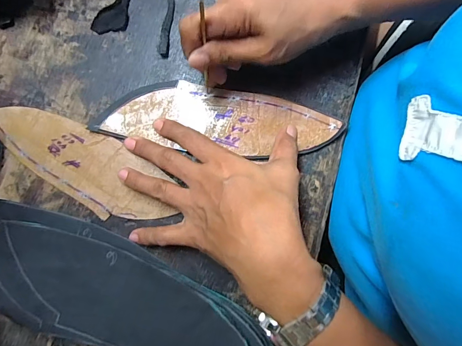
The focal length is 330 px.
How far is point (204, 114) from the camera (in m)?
0.300
